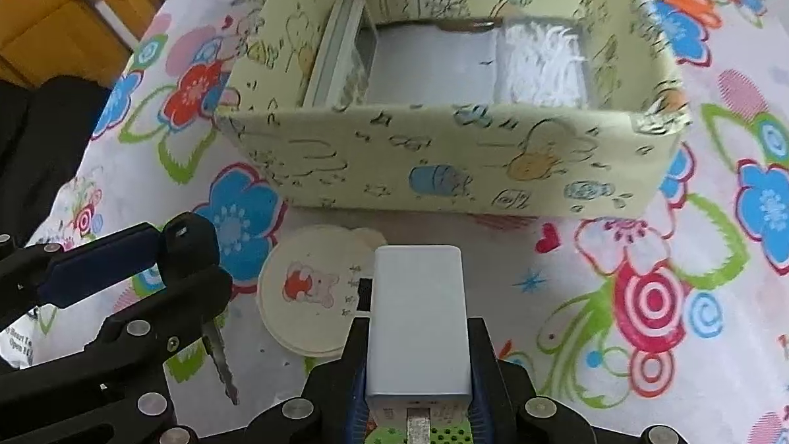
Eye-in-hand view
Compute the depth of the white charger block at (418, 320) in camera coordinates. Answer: around 101 millimetres
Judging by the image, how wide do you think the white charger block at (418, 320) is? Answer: around 24 millimetres
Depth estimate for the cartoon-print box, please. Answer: around 155 millimetres
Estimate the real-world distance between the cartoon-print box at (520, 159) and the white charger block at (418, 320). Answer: around 85 millimetres
